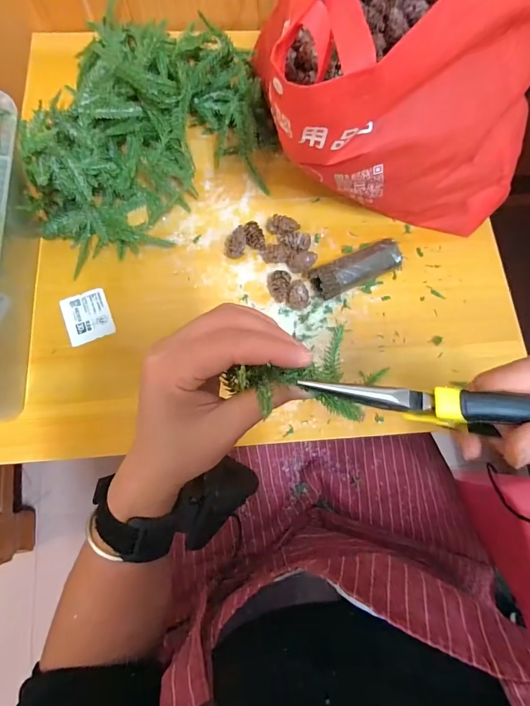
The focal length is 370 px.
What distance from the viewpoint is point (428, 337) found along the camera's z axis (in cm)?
43.0

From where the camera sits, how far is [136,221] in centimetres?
44.9

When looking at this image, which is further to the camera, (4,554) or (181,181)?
(4,554)

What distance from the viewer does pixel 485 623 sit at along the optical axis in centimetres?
23.1

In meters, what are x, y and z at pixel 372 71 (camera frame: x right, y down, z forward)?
(0.078, -0.204, 0.271)

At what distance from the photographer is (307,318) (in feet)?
1.40

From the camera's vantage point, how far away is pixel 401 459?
0.45 metres

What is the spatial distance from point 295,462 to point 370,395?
1.003ft

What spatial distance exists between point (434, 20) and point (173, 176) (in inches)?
11.54

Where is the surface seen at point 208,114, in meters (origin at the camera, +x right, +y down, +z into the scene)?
(-0.072, -0.304, 0.475)

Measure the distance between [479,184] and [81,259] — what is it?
1.508 feet

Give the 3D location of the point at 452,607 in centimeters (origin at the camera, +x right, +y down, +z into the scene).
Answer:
(12.1, 16.4, 24.1)

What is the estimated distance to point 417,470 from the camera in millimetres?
446

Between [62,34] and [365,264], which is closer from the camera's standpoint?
[365,264]

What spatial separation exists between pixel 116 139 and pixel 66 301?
0.649ft

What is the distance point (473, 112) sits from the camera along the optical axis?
0.36 m

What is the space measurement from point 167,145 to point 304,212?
0.591 feet

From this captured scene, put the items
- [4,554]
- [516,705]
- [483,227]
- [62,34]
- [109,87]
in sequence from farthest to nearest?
[4,554], [62,34], [483,227], [109,87], [516,705]

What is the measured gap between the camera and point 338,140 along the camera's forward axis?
324 millimetres

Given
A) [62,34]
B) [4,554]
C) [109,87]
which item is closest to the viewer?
[109,87]

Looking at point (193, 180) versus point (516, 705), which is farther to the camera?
point (193, 180)

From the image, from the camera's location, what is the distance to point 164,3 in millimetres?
528

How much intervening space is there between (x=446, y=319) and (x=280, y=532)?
1.013 feet
